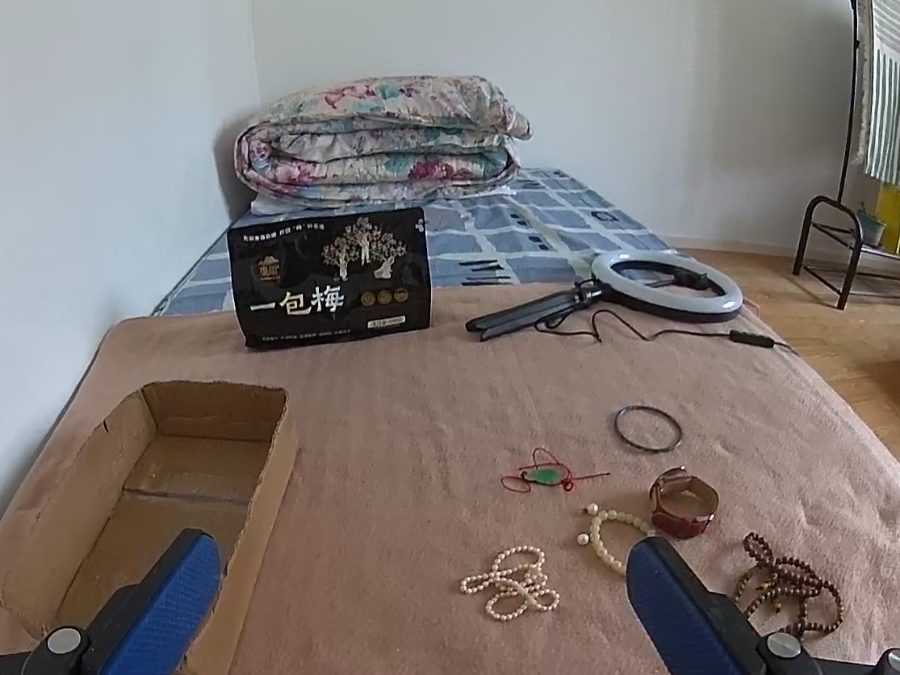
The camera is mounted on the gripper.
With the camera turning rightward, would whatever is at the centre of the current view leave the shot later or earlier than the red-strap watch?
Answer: earlier
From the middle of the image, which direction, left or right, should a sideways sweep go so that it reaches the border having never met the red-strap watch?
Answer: left
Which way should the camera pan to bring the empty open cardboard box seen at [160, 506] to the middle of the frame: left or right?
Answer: left
